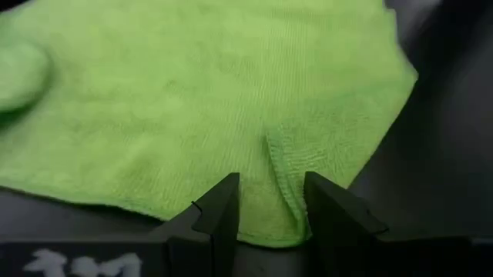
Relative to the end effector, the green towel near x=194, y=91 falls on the left.
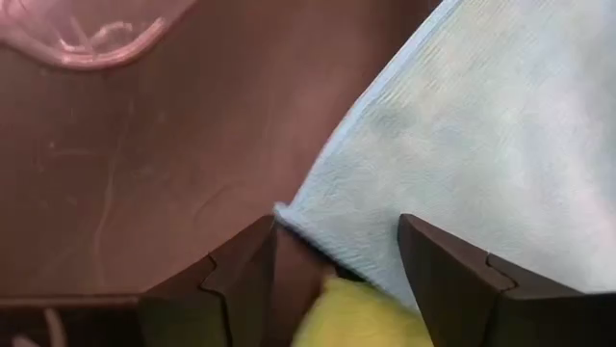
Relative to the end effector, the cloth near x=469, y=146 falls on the right.
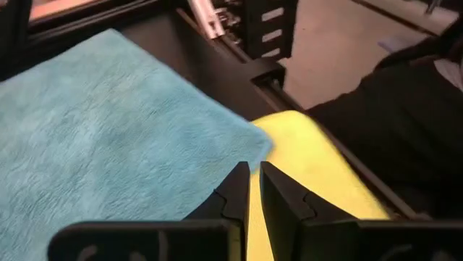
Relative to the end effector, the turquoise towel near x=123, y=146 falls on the left.
